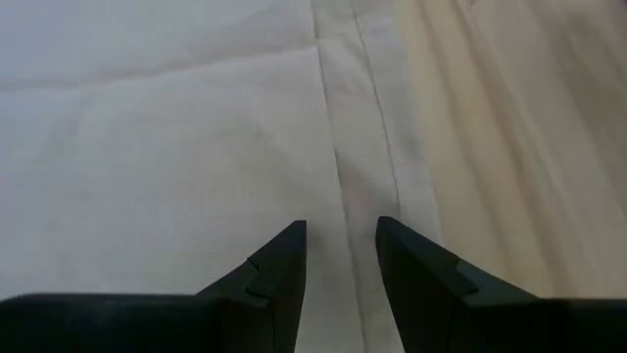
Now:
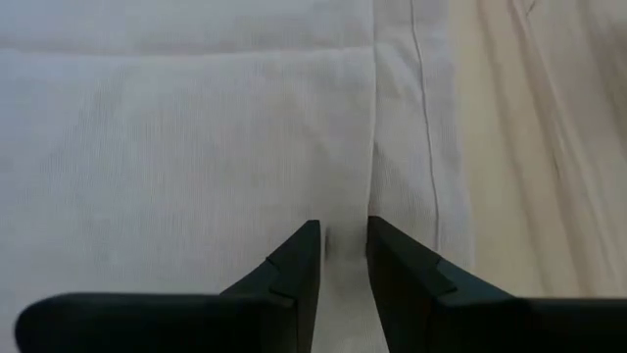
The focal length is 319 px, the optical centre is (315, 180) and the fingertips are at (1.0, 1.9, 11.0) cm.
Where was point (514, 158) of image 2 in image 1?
[471, 155]
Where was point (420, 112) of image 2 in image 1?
[374, 102]
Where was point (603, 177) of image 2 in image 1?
[571, 170]
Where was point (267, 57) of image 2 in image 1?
[217, 69]
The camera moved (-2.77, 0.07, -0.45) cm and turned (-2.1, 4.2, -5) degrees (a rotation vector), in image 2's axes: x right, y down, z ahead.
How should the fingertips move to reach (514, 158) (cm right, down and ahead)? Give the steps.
In image 1: (471, 155)
Lens distortion: small
Without the rotation = (471, 155) rotated by (2.1, -4.2, 5) degrees = (445, 157)
Shift in x = 445 - 514 = -69 px
Pixels from centre = 445 - 315 = 130 px
Depth = (focal length * move right - pixels from centre * move ahead) / shift = (319 * (-2.77) - 130 * (-0.45)) / (-69) = (-883.63 - (-58.5)) / (-69) = -825.13 / (-69) = 12.0 cm
Right of the camera = (x - centre x) * depth / focal length = (514 - 315) * 12.0 / 319 = 7.5 cm
Down from the camera = (y - centre y) * depth / focal length = (158 - 180) * 12.0 / 319 = -0.8 cm
Offset = (right, down, depth) - fingertips = (7.5, -0.8, 12.0) - (1.0, 1.9, 11.0) = (6.5, -2.7, 1.0) cm
Would closing now pinch that exact spot? no
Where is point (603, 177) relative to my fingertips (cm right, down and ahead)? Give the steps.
In image 1: (571, 170)
Lens distortion: small
Without the rotation = (571, 170) rotated by (2.1, -4.2, 5) degrees = (535, 179)
Shift in x = 535 - 603 = -68 px
Pixels from centre = 535 - 315 = 220 px
Depth = (focal length * move right - pixels from centre * move ahead) / shift = (319 * (-2.77) - 220 * (-0.45)) / (-68) = (-883.63 - (-99)) / (-68) = -784.63 / (-68) = 11.5 cm
Right of the camera ≈ 10.6 cm
Down from the camera ≈ -0.1 cm
Offset = (right, down, depth) - fingertips = (10.6, -0.1, 11.5) - (1.0, 1.9, 11.0) = (9.6, -2.0, 0.5) cm
Would closing now pinch that exact spot? no
